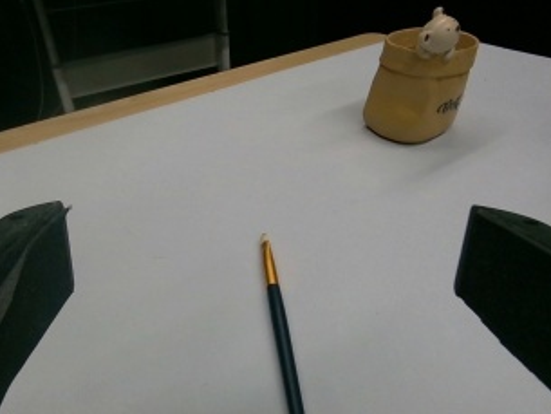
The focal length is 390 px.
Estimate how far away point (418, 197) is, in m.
0.284
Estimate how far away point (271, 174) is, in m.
0.318
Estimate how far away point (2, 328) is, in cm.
6.4
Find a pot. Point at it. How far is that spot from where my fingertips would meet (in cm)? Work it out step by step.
Where the fingertips would meet: at (257, 223), depth ≈ 11.4 cm
Pot: at (420, 89), depth ≈ 31.3 cm
Ahead = object depth − fingertip depth = 31.3 − 11.4 = 19.9 cm
Right of the fingertips ≈ 14.7 cm
Down from the fingertips ≈ -9.4 cm
Distance = √(ahead² + right² + down²) = √(19.9² + 14.7² + (-9.4)²) = 26.5 cm
